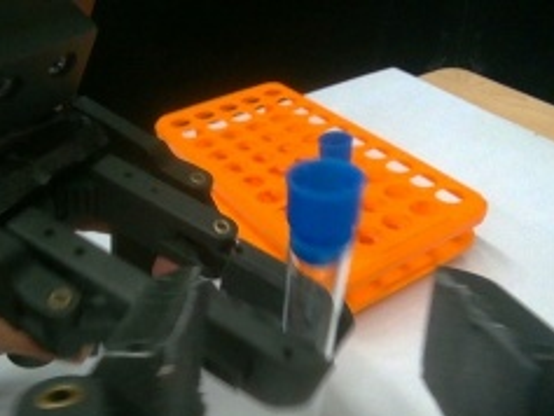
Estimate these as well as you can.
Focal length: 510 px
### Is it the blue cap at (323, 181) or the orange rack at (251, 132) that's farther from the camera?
orange rack

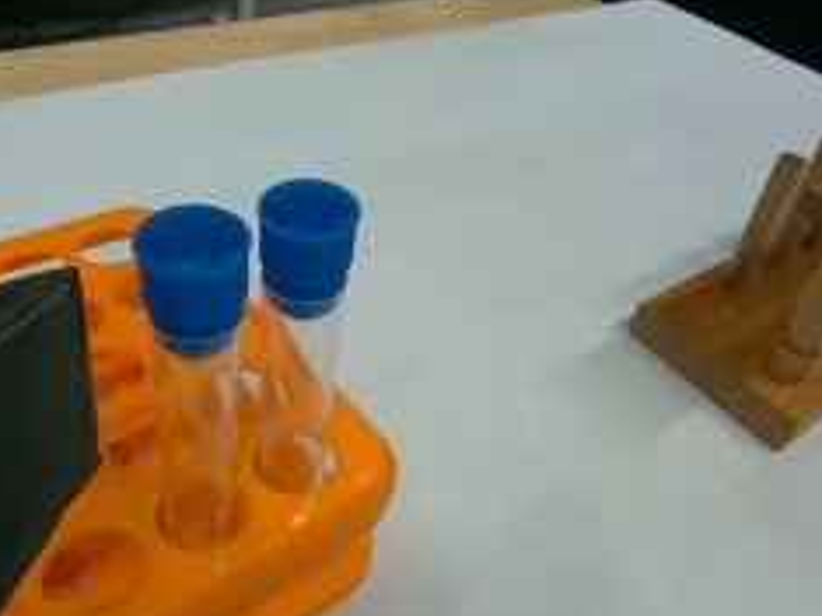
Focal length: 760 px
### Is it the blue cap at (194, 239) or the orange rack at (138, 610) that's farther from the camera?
orange rack

